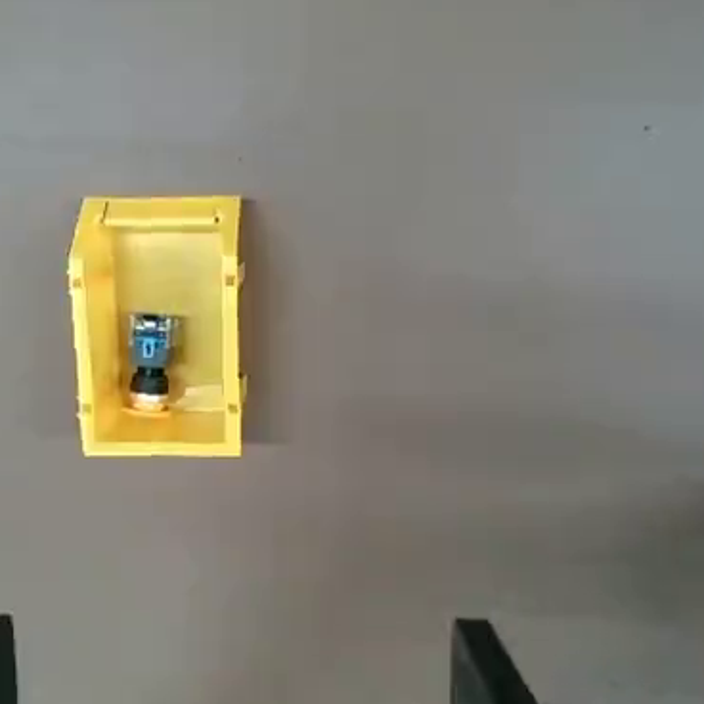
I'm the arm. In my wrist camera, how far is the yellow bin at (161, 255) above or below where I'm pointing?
up 99 mm

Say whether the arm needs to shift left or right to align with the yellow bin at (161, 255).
left

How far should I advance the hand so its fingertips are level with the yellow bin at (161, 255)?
416 mm

